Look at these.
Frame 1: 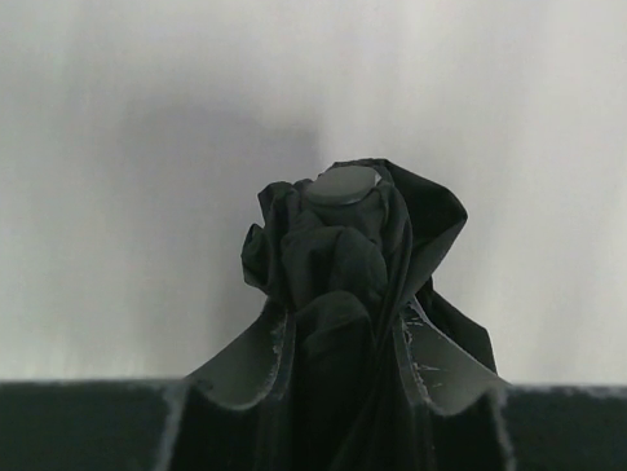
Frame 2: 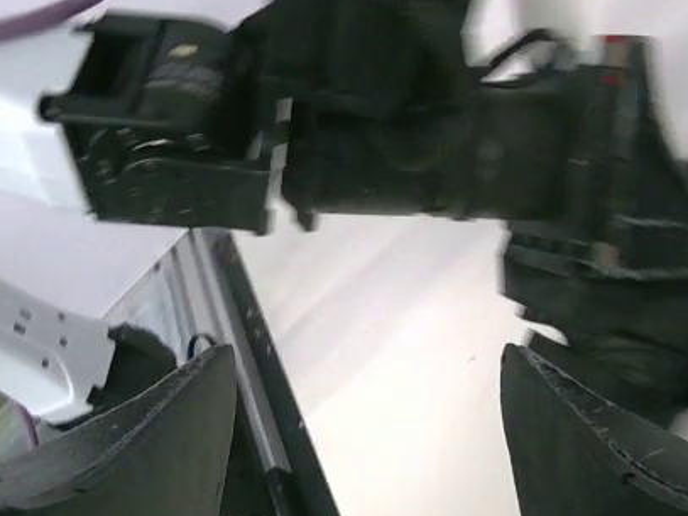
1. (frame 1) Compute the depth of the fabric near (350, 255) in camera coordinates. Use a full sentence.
The distance from the camera to the fabric near (350, 255) is 0.102 m.
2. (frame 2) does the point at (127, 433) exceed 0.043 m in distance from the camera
Yes
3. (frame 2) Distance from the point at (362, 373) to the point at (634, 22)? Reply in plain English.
Straight-line distance, the point at (634, 22) to the point at (362, 373): 0.343 m.
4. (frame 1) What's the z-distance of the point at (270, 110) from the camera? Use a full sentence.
Seen from the camera, the point at (270, 110) lies at a depth of 0.180 m.
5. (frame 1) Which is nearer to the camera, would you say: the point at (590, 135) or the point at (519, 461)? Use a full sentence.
Checking the point at (590, 135) against the point at (519, 461), the one with less depth is the point at (519, 461).
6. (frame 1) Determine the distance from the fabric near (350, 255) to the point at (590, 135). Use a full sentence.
The estimated distance from the point at (590, 135) to the fabric near (350, 255) is 0.201 m.
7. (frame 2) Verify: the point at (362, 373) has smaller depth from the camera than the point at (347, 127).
No
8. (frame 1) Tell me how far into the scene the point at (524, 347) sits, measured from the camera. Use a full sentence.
The point at (524, 347) has a depth from the camera of 0.259 m.
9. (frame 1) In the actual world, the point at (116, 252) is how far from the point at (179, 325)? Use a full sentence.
From the point at (116, 252) to the point at (179, 325) it is 0.034 m.
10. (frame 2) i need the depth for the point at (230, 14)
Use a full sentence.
Measured from the camera, the point at (230, 14) is 0.672 m away.
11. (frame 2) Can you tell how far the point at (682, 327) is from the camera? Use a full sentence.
The estimated depth of the point at (682, 327) from the camera is 0.281 m.
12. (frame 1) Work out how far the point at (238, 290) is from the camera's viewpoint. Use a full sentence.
The distance between the lens and the point at (238, 290) is 0.191 m.
